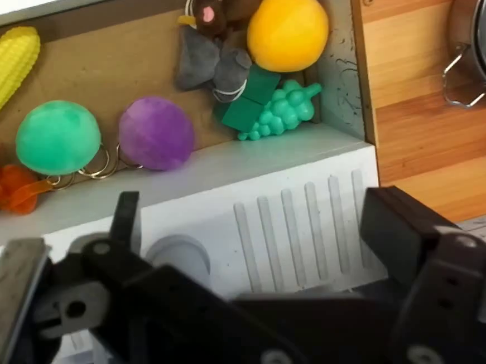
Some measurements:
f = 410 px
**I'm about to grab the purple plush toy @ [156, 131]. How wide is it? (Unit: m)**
0.065 m.

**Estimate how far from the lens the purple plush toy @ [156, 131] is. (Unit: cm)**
34.6 cm.

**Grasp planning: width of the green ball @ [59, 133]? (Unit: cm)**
6.6 cm.

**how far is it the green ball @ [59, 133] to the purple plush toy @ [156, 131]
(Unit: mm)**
78 mm.

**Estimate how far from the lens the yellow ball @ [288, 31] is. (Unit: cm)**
30.8 cm.

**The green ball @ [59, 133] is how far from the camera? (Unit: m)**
0.322 m.

